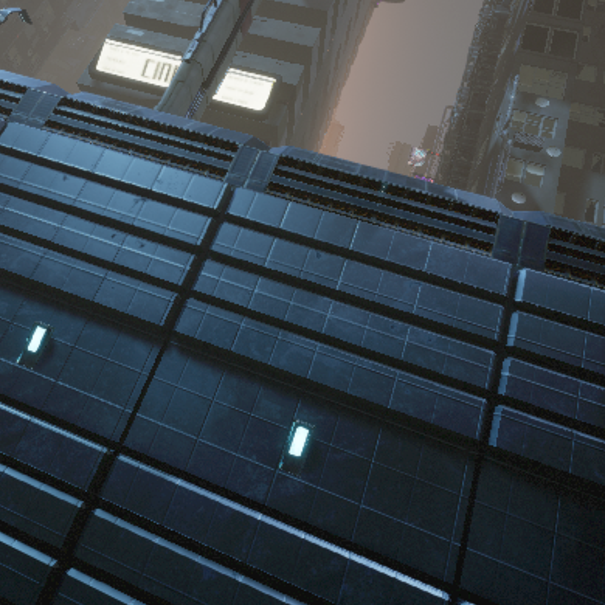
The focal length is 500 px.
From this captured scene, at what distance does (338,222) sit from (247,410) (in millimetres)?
4272

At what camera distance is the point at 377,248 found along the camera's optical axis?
34.0ft

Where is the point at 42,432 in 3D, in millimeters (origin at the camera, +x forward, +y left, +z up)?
(8615, 4758, -2364)

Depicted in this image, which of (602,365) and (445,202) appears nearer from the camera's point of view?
(602,365)

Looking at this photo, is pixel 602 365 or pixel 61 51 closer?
pixel 602 365

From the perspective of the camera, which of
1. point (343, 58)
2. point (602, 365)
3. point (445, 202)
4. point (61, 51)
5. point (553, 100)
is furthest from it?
point (61, 51)

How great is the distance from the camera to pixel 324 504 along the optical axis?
878cm

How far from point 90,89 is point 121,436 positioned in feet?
80.1

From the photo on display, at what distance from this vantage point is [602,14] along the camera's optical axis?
30977 mm

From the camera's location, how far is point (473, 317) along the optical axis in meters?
9.95

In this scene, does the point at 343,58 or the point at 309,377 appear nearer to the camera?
the point at 309,377

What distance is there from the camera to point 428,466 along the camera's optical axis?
9.14m

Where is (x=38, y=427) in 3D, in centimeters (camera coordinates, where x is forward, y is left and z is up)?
(864, 486, -229)

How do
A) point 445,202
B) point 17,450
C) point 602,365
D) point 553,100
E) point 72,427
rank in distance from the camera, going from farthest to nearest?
point 553,100 > point 445,202 > point 602,365 > point 72,427 > point 17,450

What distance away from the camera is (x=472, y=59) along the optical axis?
118ft

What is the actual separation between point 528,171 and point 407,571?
21288 mm

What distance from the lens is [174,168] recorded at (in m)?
10.8

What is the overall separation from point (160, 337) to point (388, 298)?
14.9 feet

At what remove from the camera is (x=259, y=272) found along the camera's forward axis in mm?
10165

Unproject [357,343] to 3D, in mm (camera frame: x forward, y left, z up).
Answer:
(9616, -968, -748)

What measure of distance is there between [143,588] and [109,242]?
6.41 m

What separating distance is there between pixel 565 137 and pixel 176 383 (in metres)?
24.1

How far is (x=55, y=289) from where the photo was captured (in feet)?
31.6
